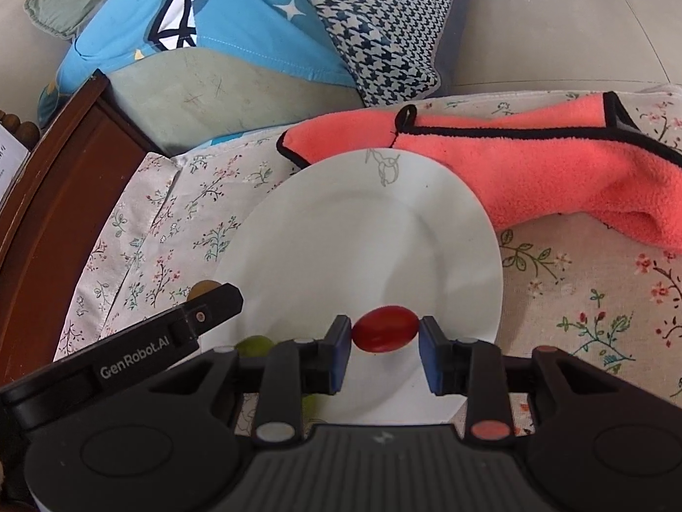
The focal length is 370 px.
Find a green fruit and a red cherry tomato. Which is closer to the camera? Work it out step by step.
Green fruit: at (254, 345), depth ≈ 19.3 cm
Red cherry tomato: at (384, 335), depth ≈ 13.6 cm
Depths: 13.6 < 19.3
Closer: red cherry tomato
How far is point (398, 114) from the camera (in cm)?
24.5
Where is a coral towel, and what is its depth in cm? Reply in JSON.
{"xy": [584, 173], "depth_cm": 15.4}
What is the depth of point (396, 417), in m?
0.16
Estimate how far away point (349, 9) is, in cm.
34.0
